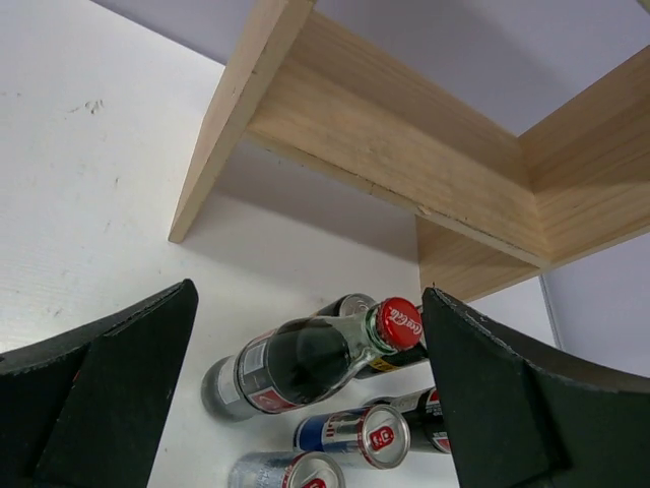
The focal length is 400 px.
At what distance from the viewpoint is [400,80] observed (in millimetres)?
440

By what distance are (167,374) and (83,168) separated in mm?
401

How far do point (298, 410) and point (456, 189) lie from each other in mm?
298

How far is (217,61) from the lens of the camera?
0.618 metres

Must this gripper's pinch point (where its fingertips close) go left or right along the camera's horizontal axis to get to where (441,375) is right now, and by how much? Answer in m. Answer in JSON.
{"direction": "right", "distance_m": 0.043}

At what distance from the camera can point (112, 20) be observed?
0.536m

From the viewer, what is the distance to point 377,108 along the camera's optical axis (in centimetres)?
39.5

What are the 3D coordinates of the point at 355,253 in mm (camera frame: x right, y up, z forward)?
(48, -11, 594)

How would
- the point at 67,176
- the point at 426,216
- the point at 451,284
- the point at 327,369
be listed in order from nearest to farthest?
the point at 327,369, the point at 426,216, the point at 67,176, the point at 451,284

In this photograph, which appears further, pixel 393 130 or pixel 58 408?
pixel 393 130

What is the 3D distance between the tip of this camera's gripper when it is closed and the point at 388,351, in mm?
85

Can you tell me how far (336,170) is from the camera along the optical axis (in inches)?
13.10

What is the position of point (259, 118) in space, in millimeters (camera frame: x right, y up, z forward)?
(-49, 99, 305)

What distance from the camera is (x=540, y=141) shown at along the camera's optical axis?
1.683 ft

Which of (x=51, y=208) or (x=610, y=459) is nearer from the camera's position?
(x=610, y=459)

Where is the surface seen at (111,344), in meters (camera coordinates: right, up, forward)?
(-0.049, -0.023, 0.092)

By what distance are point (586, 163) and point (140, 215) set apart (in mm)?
512

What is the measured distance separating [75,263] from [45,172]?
10.8 cm

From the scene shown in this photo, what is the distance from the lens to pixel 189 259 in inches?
17.98

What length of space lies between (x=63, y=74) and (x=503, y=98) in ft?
2.083

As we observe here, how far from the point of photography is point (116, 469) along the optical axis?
9.5 centimetres

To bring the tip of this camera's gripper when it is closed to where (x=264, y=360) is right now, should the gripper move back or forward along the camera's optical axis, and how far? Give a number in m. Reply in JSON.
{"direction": "forward", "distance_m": 0.131}

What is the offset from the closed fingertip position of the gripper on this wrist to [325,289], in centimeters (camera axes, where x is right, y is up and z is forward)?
(0.9, -4.0, 38.8)

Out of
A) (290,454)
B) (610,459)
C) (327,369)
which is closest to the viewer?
(610,459)

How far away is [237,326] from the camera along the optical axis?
17.83 inches

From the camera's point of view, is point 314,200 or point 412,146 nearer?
point 412,146

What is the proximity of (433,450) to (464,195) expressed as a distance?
0.847 feet
